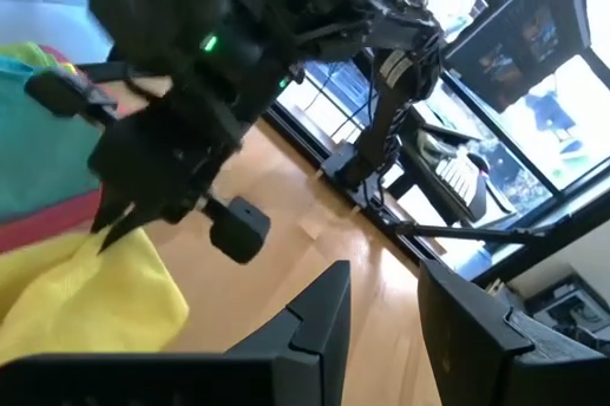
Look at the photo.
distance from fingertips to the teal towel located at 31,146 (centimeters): 36.9
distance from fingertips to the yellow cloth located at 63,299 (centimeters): 29.5
